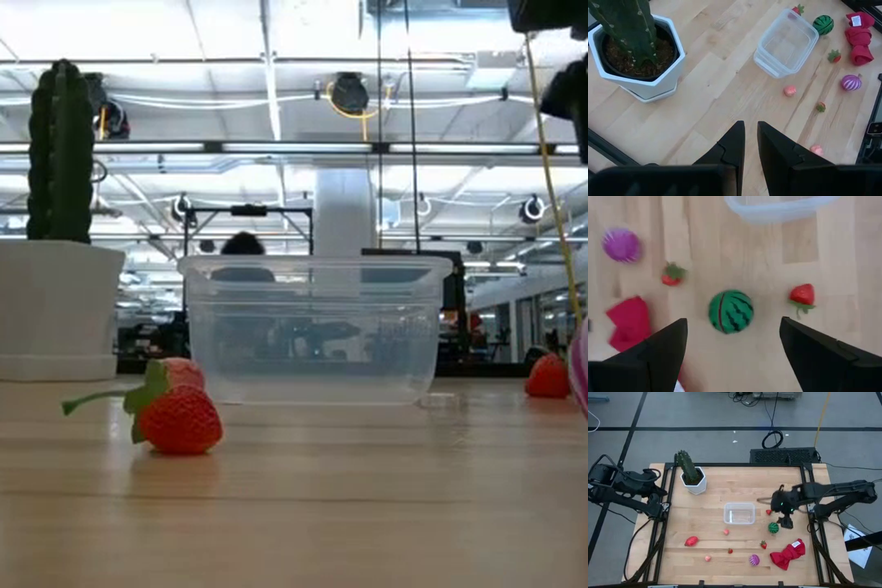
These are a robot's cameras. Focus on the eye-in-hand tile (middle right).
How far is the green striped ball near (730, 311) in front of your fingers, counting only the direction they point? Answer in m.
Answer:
0.106 meters.
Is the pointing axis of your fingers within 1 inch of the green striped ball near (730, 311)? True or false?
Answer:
False.
